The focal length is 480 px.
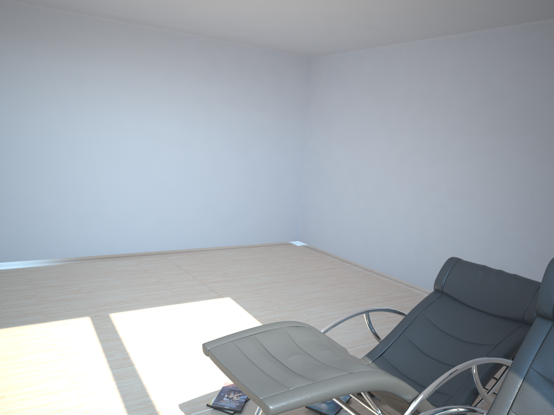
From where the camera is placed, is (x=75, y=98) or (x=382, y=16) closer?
(x=382, y=16)

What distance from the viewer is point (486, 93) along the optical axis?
496 cm

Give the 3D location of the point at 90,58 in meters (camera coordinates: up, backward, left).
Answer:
(1.77, -5.67, 2.20)

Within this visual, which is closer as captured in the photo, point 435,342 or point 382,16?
point 435,342

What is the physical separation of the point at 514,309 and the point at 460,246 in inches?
99.3

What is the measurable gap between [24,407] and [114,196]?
3.54m

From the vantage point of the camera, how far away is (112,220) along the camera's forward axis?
20.1 feet

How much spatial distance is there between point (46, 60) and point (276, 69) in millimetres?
3103

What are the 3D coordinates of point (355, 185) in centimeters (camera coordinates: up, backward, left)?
(30, -665, -108)

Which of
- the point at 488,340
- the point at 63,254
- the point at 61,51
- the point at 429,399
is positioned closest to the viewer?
the point at 429,399

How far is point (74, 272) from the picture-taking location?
5.46m

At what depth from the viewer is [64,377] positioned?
3.20m

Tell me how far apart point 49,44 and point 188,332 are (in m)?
3.68

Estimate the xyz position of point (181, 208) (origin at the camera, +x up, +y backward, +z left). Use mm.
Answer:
(-11, -6604, 1314)

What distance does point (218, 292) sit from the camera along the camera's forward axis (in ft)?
16.9

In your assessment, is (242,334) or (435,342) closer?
(242,334)

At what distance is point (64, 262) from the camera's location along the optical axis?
230 inches

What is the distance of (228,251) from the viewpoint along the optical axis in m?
6.95

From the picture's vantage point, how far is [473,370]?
237cm

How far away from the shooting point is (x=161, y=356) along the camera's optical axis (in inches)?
142

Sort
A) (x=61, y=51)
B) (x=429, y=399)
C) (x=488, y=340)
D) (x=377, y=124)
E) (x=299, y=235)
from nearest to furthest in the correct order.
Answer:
(x=429, y=399) → (x=488, y=340) → (x=61, y=51) → (x=377, y=124) → (x=299, y=235)

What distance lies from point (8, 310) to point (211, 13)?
139 inches

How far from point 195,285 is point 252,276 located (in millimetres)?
782
